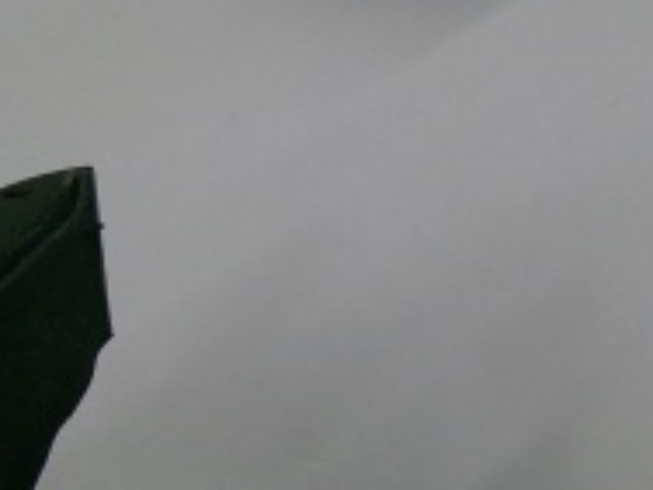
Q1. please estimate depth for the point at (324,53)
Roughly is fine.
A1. Estimated at 0.23 m.

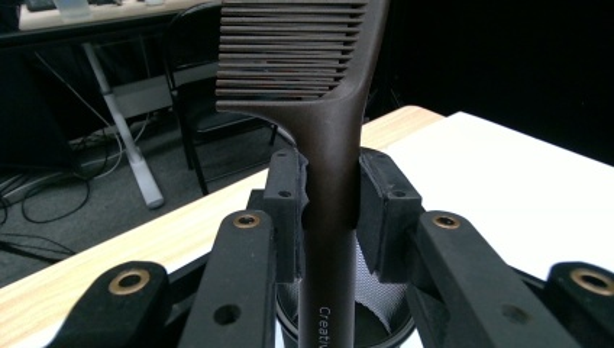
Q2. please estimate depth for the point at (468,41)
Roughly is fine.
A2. Estimated at 1.12 m.

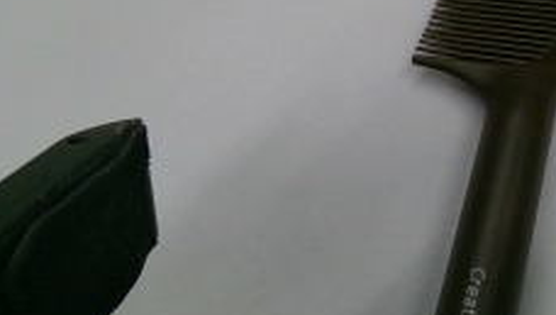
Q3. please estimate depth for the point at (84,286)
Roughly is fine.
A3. Estimated at 0.08 m.

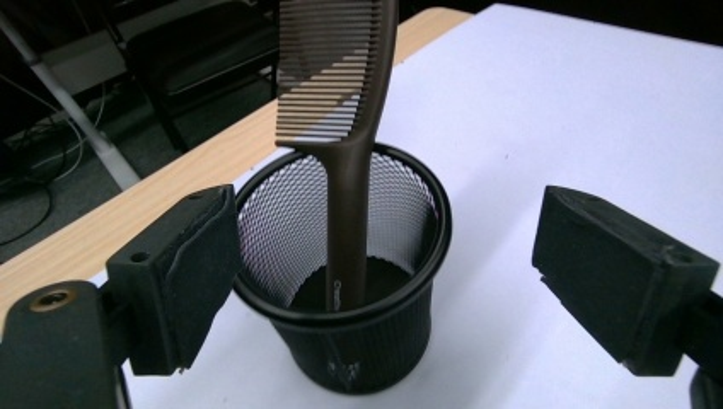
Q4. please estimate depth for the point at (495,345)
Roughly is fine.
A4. Estimated at 0.20 m.

